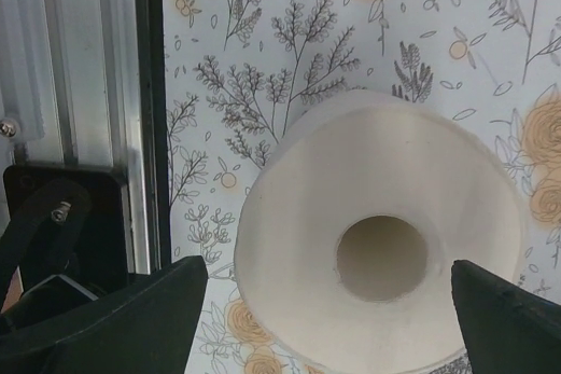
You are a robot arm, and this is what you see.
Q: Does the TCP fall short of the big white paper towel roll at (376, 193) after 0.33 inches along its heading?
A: Yes
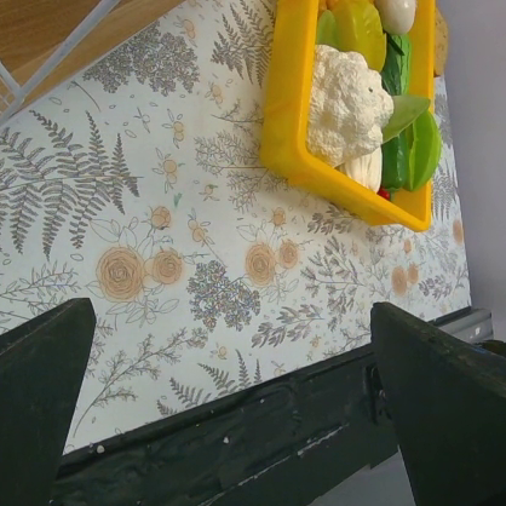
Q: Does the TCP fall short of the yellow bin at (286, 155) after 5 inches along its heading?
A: Yes
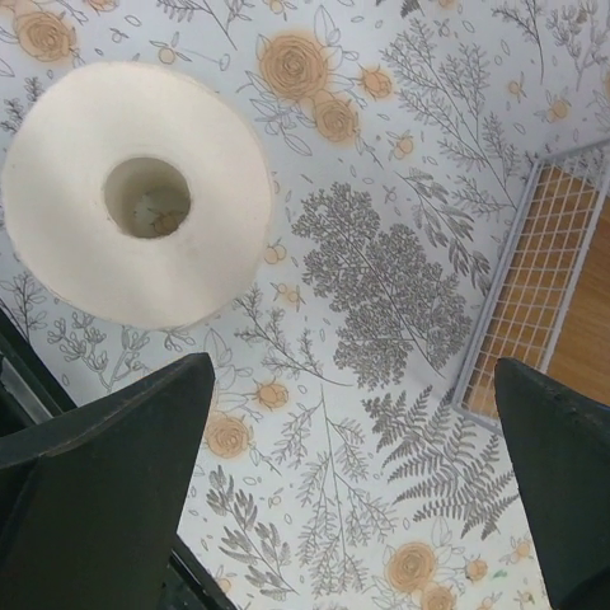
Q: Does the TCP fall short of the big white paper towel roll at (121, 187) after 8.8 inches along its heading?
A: No
